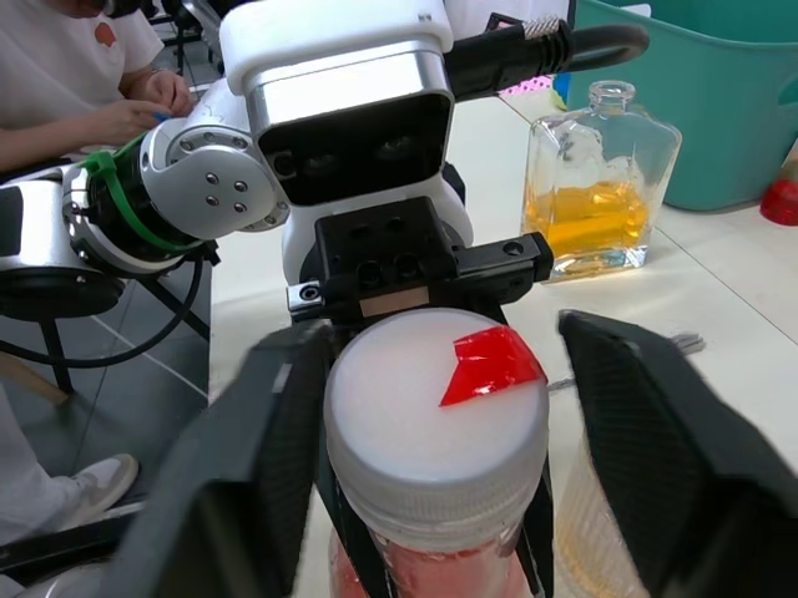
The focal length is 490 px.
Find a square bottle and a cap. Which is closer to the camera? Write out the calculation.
Square bottle: at (600, 181), depth ≈ 35.6 cm
Cap: at (435, 406), depth ≈ 8.7 cm
Compare the depths: 8.7 < 35.6
Closer: cap
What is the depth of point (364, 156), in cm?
10.9
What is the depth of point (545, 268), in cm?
13.8
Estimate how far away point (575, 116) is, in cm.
34.6
